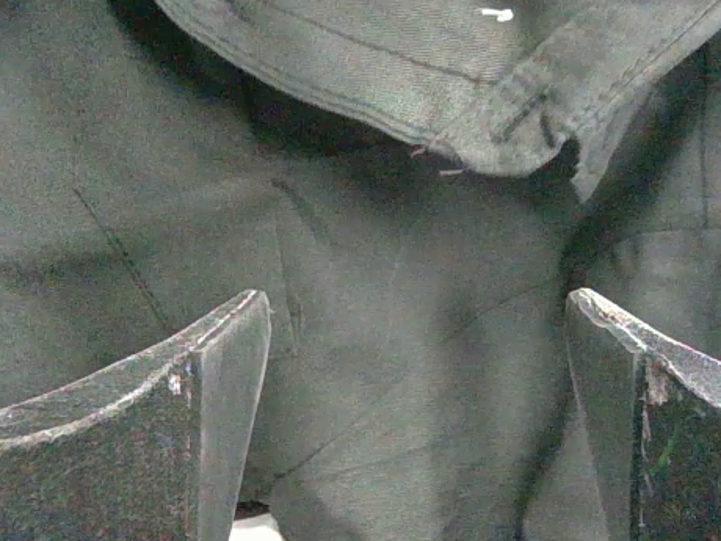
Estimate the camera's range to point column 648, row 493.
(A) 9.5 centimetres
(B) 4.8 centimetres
A
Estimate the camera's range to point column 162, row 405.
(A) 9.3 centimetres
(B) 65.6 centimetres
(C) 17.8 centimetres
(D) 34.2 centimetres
A
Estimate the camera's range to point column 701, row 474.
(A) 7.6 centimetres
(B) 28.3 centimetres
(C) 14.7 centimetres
A
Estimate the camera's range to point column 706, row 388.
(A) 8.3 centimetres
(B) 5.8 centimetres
A
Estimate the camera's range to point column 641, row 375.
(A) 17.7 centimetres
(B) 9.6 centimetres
B
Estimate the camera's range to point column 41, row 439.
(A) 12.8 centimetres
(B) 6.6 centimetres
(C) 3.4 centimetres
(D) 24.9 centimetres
B
